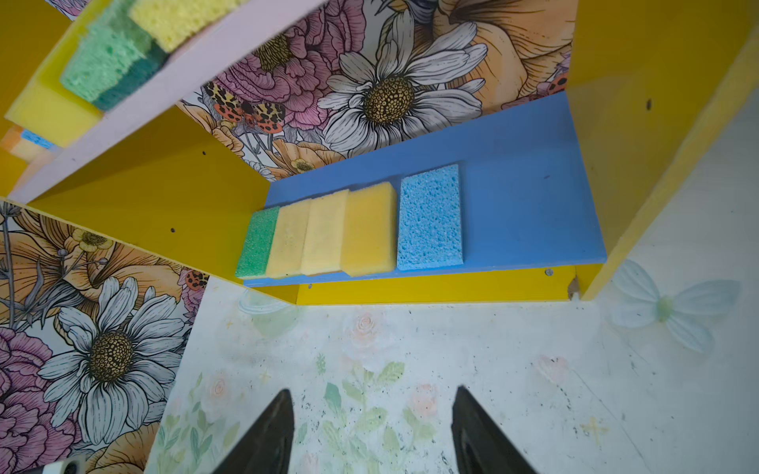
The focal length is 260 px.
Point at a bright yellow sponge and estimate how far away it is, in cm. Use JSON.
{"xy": [172, 20], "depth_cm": 10.5}
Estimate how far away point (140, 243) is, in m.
0.33
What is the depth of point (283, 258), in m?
0.40
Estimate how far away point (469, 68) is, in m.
0.41
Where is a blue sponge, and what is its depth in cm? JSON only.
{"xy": [431, 200], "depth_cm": 32.5}
